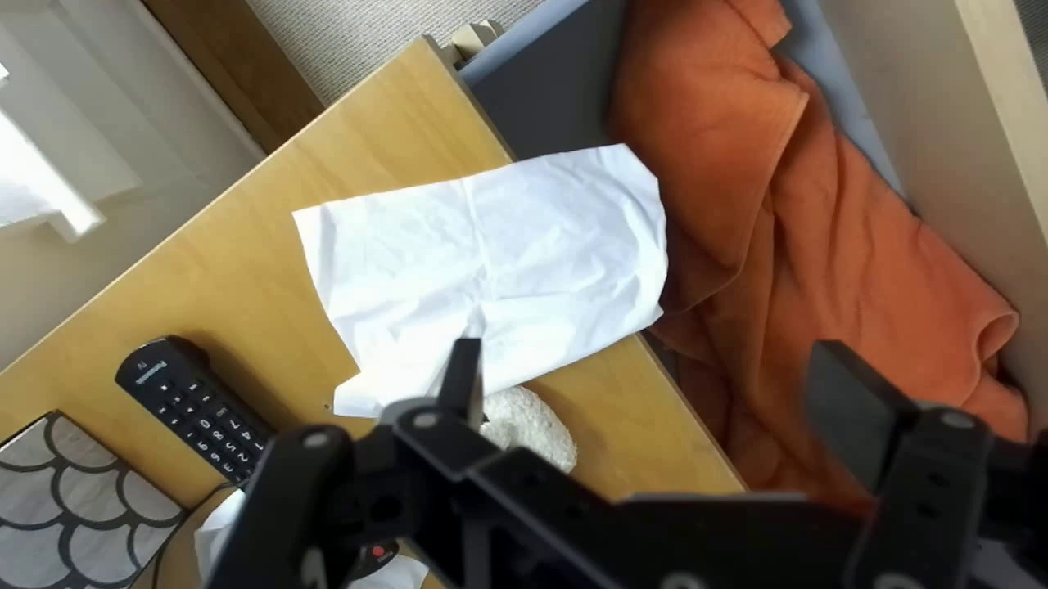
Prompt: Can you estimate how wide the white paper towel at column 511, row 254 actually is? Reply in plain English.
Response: To fit around the white paper towel at column 511, row 254, the fingers should spread 4.8 inches.

